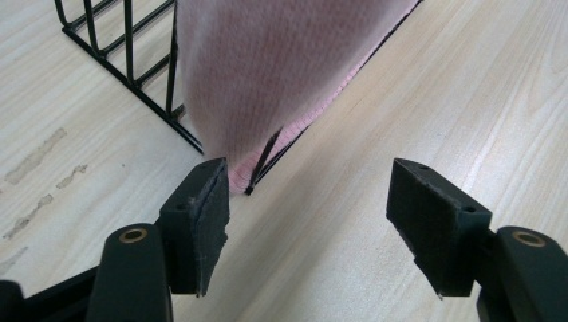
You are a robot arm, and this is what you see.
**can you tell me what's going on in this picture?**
a black gripper is open over a pale wood-grain surface, next to a black wire basket with a pink cloth in it.

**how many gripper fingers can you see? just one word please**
two

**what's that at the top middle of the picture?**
it's a soft, fuzzy pink cloth.

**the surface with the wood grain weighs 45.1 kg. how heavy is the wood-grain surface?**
45.1 kg

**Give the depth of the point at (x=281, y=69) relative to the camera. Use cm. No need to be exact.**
Approximately 7 cm.

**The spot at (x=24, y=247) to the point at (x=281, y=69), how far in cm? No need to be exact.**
17 cm or so.

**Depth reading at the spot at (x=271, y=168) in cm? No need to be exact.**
17 cm.

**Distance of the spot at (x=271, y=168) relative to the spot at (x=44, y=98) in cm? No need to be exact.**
Best guess: 14 cm.

